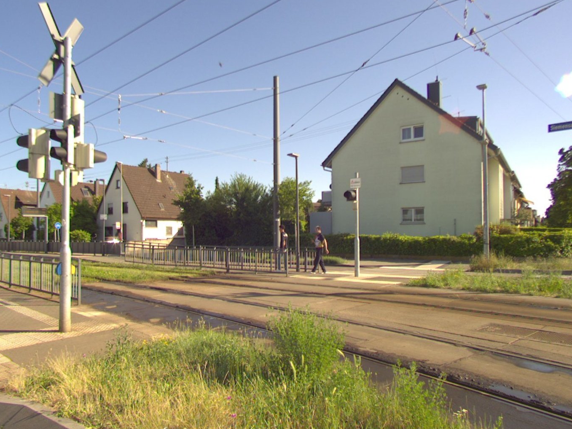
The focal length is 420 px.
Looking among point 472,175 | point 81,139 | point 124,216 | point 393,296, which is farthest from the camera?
point 124,216

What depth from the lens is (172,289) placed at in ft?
37.1

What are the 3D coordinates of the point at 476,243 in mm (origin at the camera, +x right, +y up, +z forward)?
(9800, -1462, 22777)

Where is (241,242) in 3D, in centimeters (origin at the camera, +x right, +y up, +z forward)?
(-333, -203, 3103)

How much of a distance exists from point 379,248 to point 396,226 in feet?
18.2

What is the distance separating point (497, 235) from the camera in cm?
2230

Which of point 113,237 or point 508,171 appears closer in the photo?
point 508,171

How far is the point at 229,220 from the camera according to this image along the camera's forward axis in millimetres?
34378

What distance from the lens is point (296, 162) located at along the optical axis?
16.8 metres

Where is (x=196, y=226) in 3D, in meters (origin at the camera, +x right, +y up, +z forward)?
(-7.33, -0.91, 33.67)

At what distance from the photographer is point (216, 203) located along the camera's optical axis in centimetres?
3458

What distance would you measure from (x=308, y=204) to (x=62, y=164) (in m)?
19.1

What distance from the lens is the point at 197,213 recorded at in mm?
29304

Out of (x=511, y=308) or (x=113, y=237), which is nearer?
(x=511, y=308)

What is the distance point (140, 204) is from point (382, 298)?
42.0 meters

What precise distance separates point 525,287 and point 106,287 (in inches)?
428

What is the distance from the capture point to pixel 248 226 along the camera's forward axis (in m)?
30.6

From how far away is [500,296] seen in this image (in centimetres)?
990

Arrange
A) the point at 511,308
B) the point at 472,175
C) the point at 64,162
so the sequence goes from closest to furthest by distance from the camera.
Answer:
1. the point at 64,162
2. the point at 511,308
3. the point at 472,175

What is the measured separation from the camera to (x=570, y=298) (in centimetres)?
952

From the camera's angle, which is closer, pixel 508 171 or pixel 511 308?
pixel 511 308

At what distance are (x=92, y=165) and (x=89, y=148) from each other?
262 mm

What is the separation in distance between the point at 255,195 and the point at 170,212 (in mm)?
19256
